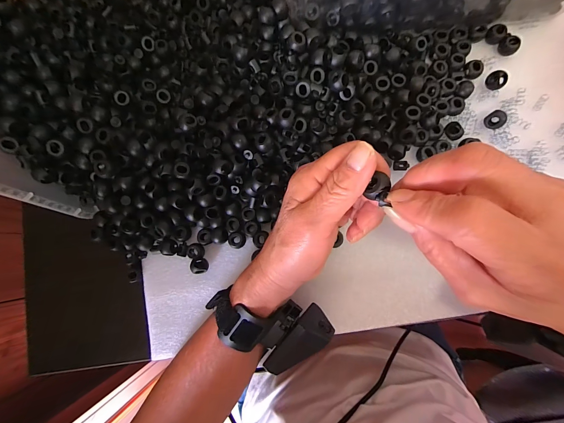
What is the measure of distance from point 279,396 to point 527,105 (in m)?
0.443

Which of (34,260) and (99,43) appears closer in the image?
(99,43)

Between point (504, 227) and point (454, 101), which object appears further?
point (454, 101)

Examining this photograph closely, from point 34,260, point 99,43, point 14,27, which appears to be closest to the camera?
point 14,27

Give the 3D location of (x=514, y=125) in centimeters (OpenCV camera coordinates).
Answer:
(22.9, -8.5, 27.2)

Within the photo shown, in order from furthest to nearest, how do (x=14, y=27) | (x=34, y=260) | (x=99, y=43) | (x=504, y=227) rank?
(x=34, y=260) > (x=99, y=43) > (x=14, y=27) > (x=504, y=227)

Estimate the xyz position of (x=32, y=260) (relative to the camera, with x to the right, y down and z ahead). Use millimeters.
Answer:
(-291, 57, 316)

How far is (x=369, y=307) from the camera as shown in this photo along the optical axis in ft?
0.879

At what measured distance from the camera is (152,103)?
0.920 ft

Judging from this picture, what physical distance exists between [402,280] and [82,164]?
33.1 cm

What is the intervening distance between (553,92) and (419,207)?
0.887 feet

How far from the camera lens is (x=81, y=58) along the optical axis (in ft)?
0.860

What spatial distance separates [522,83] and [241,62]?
0.921ft

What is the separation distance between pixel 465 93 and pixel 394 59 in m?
0.081

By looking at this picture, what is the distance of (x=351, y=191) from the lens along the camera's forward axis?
0.530 ft

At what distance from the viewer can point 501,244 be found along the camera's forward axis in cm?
11.2

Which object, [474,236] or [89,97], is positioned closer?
[474,236]

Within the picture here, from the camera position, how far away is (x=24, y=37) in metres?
0.238

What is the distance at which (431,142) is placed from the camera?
10.78 inches

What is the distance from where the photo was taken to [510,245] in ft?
0.363

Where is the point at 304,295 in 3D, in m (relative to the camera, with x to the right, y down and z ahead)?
(0.023, 0.083, 0.268)

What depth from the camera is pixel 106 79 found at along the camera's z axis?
0.903ft

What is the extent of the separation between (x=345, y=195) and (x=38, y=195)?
262 mm
